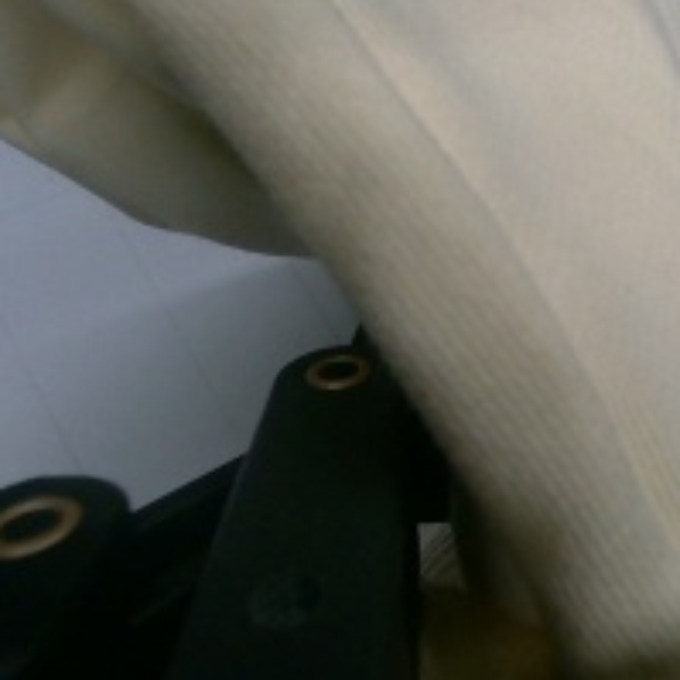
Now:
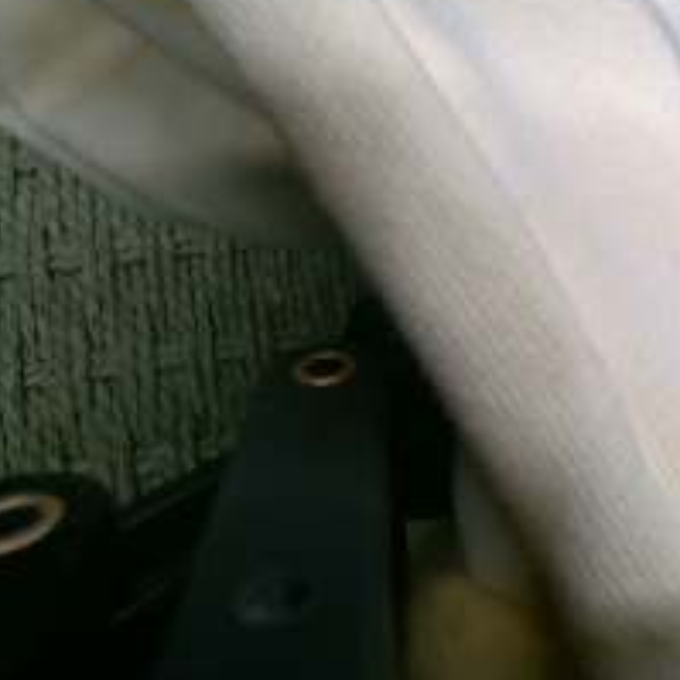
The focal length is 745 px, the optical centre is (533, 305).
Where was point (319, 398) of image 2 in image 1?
on the gripper
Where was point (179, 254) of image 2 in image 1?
out of view
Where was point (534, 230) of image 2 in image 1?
moved
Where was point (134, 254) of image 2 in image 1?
out of view
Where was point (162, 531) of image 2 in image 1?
on the gripper
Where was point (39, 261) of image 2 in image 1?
out of view
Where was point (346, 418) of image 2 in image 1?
on the gripper
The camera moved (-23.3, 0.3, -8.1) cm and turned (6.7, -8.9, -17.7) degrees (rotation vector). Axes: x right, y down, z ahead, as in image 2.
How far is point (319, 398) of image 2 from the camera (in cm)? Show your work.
Same point in image 1: it moves with the camera, so can't triangulate
Estimated depth ≈ 7.6 cm
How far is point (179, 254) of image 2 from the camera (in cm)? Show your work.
Same point in image 1: out of view, so can't triangulate
Estimated depth ≈ 17.5 cm
